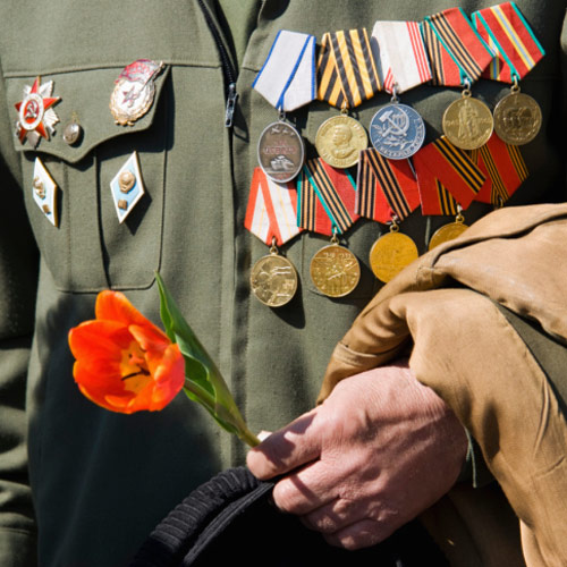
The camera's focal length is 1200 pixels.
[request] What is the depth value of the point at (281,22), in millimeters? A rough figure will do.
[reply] 752
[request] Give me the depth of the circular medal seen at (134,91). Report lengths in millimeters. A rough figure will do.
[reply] 778
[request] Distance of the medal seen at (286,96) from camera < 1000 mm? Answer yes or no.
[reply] Yes
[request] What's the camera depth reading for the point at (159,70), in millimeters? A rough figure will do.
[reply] 773
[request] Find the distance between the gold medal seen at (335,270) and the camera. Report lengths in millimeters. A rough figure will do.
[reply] 736
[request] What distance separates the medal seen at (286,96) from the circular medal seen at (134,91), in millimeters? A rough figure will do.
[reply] 105
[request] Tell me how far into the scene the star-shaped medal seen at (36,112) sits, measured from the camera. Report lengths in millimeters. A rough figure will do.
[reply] 820
